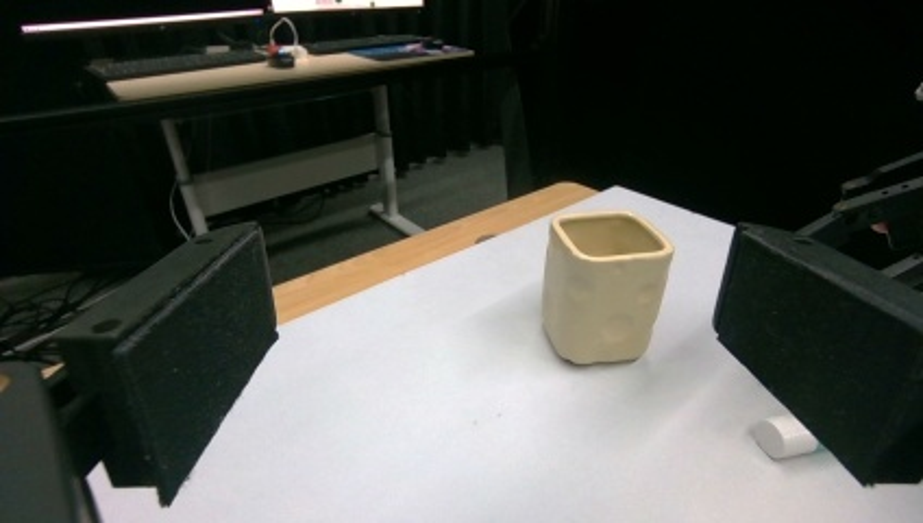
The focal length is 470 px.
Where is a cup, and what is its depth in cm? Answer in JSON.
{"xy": [606, 286], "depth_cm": 35.4}
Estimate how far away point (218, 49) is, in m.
1.532
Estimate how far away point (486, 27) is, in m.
2.629
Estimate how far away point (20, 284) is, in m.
1.763
